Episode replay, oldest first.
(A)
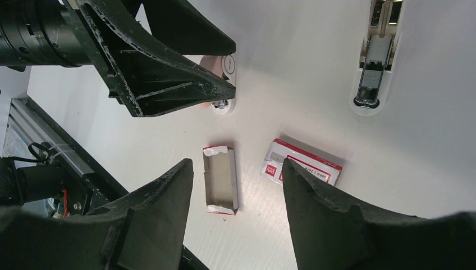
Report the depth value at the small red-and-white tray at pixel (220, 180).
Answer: 28.1 centimeters
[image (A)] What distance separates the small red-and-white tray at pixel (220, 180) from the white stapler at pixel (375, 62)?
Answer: 19.3 centimeters
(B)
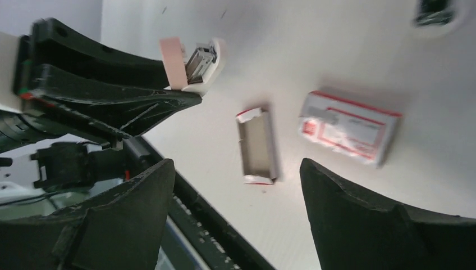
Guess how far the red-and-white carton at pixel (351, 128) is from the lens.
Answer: 17.3 centimeters
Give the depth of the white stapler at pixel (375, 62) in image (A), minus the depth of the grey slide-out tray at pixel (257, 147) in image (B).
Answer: -7.2 centimeters
